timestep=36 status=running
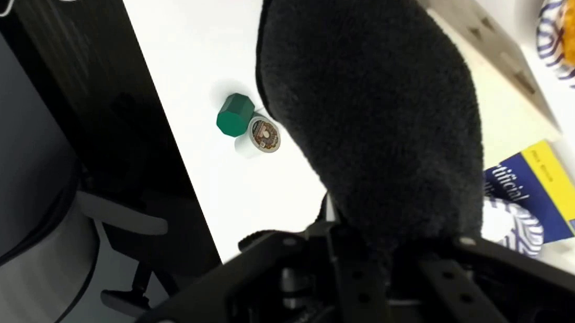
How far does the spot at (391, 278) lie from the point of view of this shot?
I'd estimate 0.119 meters.

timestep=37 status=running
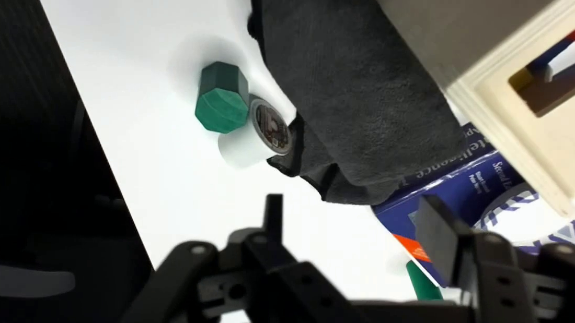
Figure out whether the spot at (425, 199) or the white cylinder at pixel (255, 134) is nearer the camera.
Looks like the spot at (425, 199).

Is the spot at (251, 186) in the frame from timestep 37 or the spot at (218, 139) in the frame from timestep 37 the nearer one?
The nearer one is the spot at (218, 139) in the frame from timestep 37.

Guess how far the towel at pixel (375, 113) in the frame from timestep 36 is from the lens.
0.125 meters, roughly.

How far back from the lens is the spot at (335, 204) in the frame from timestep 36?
Its depth is about 0.134 meters.

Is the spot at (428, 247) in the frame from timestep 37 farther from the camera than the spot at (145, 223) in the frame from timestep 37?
Nope.

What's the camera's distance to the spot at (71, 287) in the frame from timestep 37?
Roughly 0.742 meters from the viewpoint.

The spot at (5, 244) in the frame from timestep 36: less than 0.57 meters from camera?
Nope.

